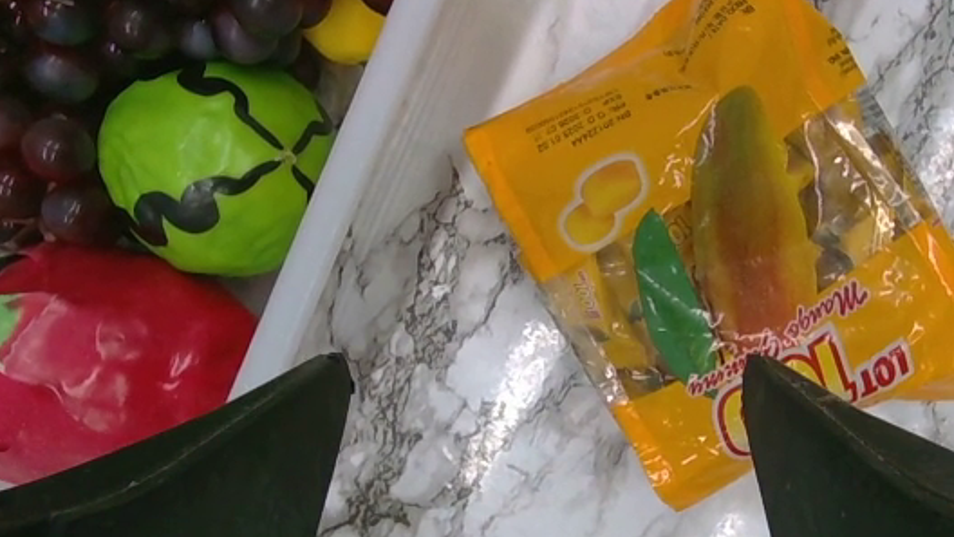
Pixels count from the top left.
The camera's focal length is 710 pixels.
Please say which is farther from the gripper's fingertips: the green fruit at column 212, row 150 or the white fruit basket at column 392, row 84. green fruit
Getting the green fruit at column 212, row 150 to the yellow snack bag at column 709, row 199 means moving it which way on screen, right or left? right
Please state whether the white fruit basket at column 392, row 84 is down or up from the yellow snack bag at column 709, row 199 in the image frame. up
